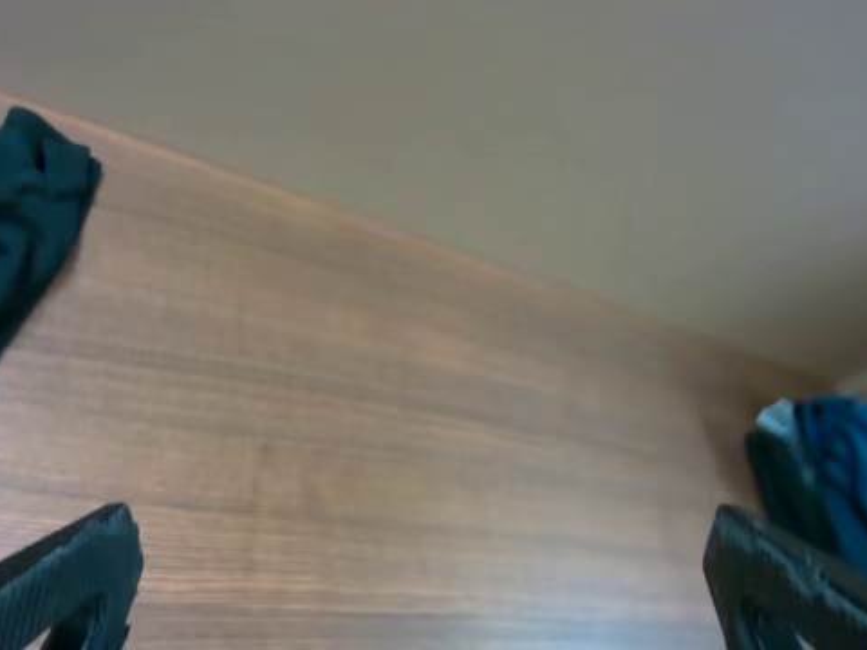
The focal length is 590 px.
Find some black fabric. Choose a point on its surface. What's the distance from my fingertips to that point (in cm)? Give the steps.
Where the fingertips would meet: at (421, 533), depth ≈ 9.5 cm
Black fabric: at (793, 506), depth ≈ 61.3 cm
Forward = object depth − fingertip depth = 61.3 − 9.5 = 51.8 cm
Right of the fingertips ≈ 38.8 cm
Down from the fingertips ≈ 15.6 cm
Distance = √(forward² + right² + down²) = √(51.8² + 38.8² + 15.6²) = 66.6 cm
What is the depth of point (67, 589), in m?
0.08
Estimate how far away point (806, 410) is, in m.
0.65
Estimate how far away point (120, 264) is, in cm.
41.5
